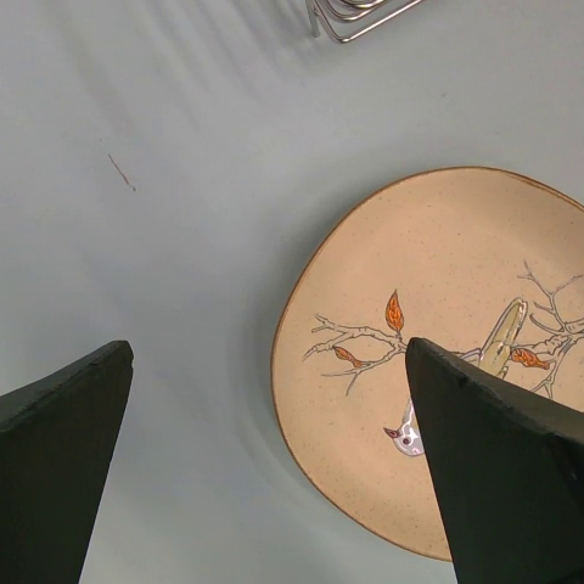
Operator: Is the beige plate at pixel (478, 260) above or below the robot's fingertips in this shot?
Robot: above
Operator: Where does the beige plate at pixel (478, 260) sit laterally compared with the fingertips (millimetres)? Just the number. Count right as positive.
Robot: 114
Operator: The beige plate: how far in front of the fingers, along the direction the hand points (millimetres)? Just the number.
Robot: 96
